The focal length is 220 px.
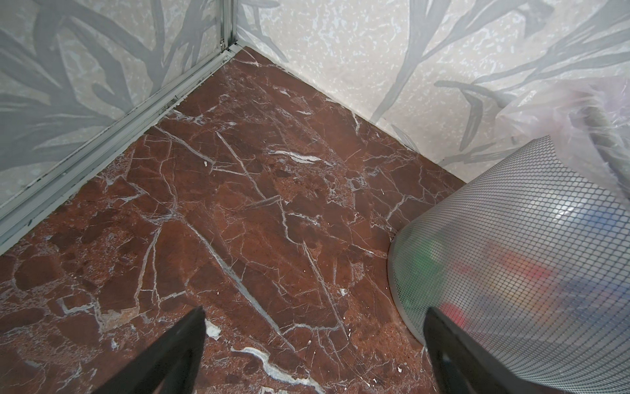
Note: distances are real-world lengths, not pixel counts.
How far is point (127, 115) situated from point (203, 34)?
223 millimetres

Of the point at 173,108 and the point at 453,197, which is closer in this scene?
the point at 453,197

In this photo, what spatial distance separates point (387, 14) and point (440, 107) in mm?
203

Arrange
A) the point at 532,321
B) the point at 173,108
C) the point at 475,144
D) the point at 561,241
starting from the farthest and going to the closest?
the point at 475,144, the point at 173,108, the point at 532,321, the point at 561,241

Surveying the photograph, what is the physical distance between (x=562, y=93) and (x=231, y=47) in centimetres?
55.7

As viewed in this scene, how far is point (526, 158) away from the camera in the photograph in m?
0.209

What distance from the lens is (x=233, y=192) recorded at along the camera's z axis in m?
0.340

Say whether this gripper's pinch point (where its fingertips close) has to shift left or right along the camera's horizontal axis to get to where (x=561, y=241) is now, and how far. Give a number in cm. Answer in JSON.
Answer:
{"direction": "right", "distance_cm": 19.0}

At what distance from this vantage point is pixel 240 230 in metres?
0.320

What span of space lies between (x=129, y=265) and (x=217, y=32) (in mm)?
481

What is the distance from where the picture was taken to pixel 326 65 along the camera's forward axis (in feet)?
1.620

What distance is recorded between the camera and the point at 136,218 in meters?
0.285

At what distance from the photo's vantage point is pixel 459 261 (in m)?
0.257

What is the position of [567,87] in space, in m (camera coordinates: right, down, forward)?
(0.212, -0.084, 0.184)

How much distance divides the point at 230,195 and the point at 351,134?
0.285m

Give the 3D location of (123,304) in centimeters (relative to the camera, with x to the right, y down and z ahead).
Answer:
(-21.2, 11.3, 24.6)

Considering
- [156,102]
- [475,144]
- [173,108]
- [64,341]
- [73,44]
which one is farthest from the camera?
[475,144]

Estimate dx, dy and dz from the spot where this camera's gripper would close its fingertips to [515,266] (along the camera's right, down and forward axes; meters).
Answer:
(0.185, 0.009, 0.108)

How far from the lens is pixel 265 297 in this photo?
11.57 inches

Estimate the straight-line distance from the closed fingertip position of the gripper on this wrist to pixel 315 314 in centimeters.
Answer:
23.5

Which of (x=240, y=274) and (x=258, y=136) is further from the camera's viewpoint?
(x=258, y=136)

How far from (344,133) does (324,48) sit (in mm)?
174

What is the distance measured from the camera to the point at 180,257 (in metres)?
0.282

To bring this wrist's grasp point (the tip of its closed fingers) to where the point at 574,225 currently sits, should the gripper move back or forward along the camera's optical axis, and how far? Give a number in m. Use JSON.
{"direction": "forward", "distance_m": 0.067}

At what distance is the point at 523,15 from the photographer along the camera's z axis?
33.3cm

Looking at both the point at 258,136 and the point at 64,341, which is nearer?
the point at 64,341

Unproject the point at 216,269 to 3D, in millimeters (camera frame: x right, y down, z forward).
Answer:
(-128, 89, 290)
